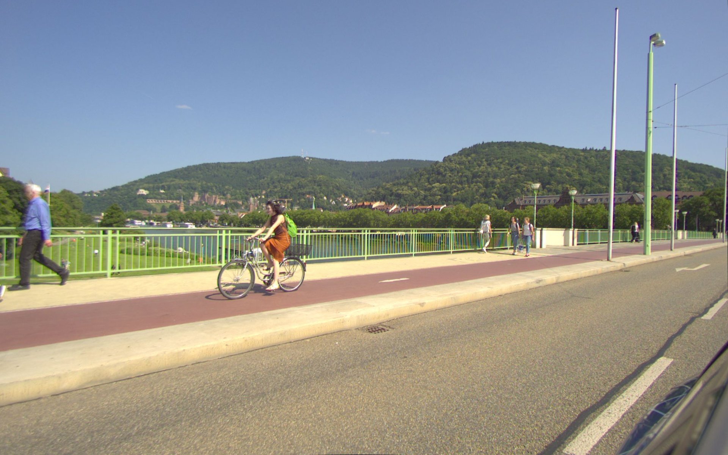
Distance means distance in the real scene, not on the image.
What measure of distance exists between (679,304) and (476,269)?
4587mm

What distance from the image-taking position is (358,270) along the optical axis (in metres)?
10.2

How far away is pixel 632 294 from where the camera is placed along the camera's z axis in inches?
336

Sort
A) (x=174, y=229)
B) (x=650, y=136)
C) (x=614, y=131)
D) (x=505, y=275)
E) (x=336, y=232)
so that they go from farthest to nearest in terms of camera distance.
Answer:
(x=650, y=136) > (x=614, y=131) > (x=336, y=232) > (x=505, y=275) > (x=174, y=229)

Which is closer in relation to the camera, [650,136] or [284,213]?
[284,213]

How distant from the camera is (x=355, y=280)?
8.44 meters

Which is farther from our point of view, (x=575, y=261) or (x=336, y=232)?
(x=575, y=261)

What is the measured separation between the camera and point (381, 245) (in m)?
13.3

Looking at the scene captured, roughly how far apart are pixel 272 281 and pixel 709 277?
43.6 ft

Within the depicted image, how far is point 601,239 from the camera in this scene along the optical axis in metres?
27.8

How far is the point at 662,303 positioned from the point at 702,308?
1.95 ft

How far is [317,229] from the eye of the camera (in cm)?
1146

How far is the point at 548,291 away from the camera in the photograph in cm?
878

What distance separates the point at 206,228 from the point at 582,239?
24.7m

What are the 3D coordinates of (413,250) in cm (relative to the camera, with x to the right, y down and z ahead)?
(207, 99, 1436)

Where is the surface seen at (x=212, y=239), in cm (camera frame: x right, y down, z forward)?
(-368, 38, 941)

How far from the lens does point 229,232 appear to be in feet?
31.9

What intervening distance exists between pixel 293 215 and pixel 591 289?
7.41m

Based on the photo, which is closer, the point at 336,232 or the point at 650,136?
the point at 336,232

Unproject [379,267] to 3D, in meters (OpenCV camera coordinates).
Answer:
(0.58, 1.22, 10.82)

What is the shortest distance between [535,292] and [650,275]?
19.8 ft

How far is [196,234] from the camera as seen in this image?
30.2 ft

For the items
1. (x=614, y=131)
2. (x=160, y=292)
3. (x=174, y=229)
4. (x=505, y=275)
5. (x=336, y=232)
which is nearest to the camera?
(x=160, y=292)
